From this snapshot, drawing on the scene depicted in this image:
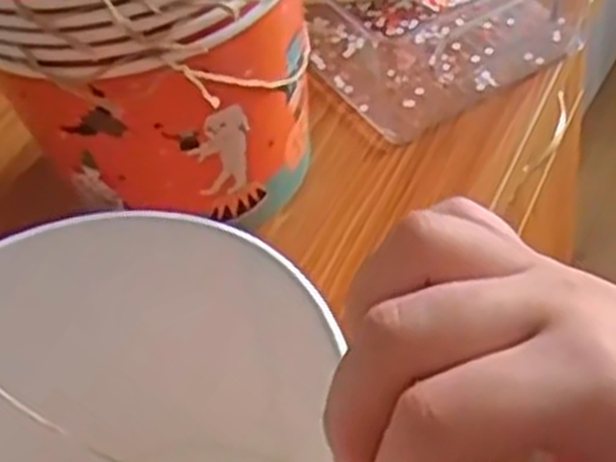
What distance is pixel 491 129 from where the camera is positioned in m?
0.538

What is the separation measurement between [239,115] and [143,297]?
129 mm

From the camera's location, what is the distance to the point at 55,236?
329 mm

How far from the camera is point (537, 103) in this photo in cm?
55.5

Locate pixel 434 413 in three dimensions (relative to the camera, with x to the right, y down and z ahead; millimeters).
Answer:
(28, 40, 214)

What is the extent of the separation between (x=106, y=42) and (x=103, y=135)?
2.53 inches

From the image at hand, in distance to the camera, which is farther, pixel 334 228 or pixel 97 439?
pixel 334 228

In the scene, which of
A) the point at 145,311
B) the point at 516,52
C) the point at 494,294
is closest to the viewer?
the point at 494,294

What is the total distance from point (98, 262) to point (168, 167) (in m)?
0.120

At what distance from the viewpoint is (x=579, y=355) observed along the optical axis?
0.708ft

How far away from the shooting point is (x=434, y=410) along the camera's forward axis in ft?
0.701

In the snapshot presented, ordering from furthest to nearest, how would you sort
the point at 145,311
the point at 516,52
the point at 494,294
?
1. the point at 516,52
2. the point at 145,311
3. the point at 494,294

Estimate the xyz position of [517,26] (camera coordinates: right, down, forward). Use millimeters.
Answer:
(127, -124, 562)

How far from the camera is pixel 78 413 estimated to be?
34.9 centimetres

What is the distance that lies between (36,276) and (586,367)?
195 millimetres

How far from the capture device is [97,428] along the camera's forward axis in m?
0.350

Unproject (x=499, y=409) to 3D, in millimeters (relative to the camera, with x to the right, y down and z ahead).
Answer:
(43, 40, 213)

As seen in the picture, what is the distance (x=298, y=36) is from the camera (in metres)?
0.460

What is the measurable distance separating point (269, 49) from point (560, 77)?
0.212 meters

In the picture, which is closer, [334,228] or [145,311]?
[145,311]

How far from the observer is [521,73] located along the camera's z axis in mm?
540

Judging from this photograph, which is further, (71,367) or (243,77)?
(243,77)

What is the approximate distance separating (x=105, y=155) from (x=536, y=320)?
0.876ft
